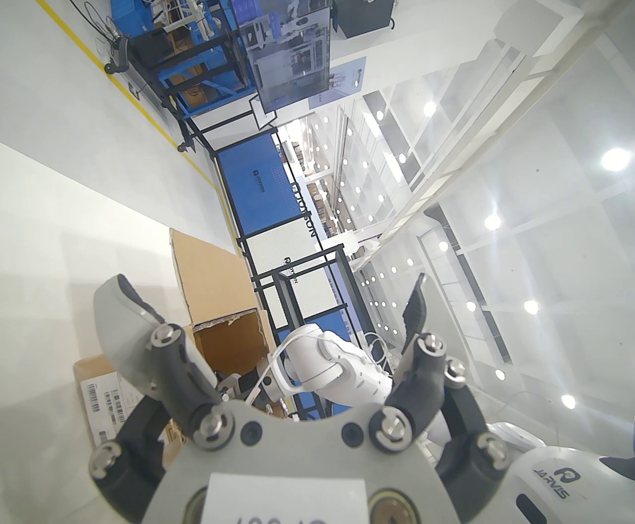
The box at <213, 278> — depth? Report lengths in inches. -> From where the picture was taken, the box at <213, 278> is about 14.1 inches away.
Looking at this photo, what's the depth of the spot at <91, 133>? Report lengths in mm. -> From where the picture was taken, the spot at <91, 133> is about 1330 millimetres away.
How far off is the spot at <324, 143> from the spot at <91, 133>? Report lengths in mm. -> Between the spot at <91, 133> and the spot at <324, 143>, the distance is 4422 millimetres.
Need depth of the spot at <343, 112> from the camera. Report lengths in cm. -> The spot at <343, 112> is at a depth of 435.0 centimetres.
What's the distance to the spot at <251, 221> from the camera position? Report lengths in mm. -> Relative to the camera, the spot at <251, 221> sits at a depth of 3577 millimetres.
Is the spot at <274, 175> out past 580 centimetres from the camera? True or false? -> false
